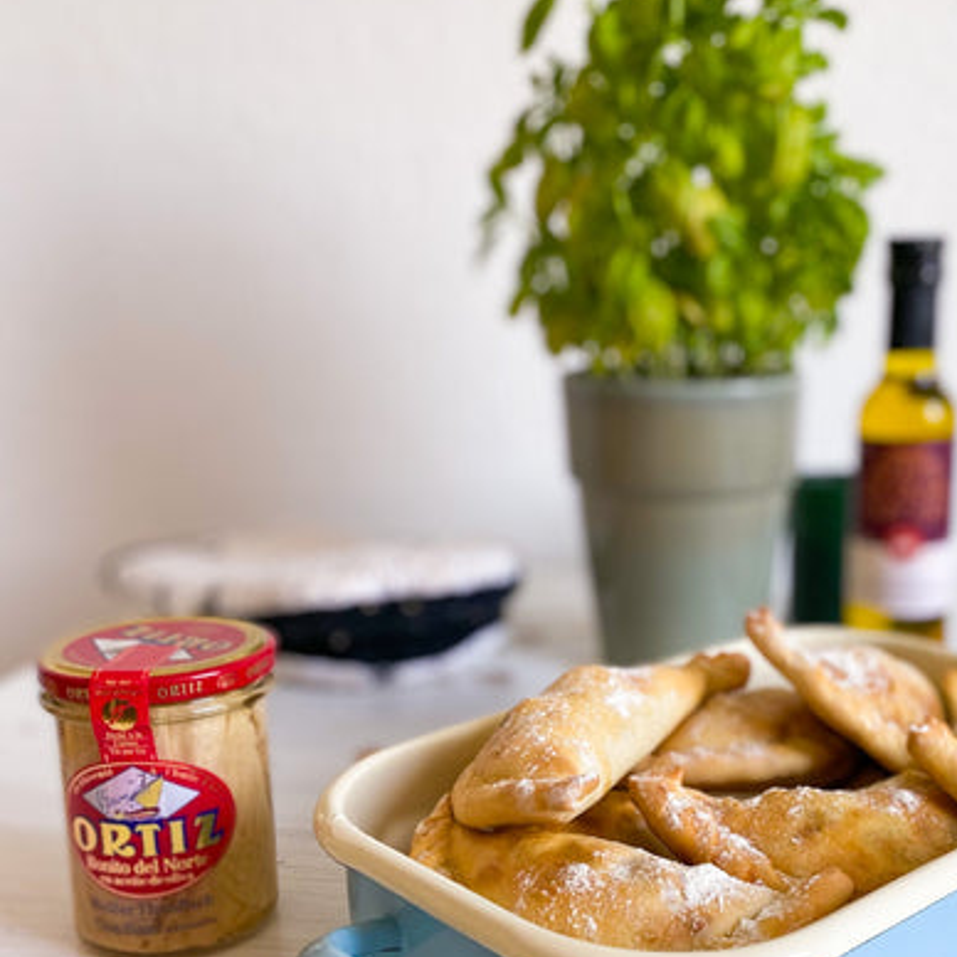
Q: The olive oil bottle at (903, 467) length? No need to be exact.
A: Approximately 17 centimetres.
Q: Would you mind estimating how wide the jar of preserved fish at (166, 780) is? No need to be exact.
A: Best guess: 6 centimetres.
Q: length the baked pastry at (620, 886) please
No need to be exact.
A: About 12 centimetres, I think.
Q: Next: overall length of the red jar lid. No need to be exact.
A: It comes to about 8 centimetres.
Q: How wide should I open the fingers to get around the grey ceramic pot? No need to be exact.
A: Somewhere near 12 centimetres.
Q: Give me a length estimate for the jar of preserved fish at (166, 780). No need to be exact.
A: 11 centimetres end to end.
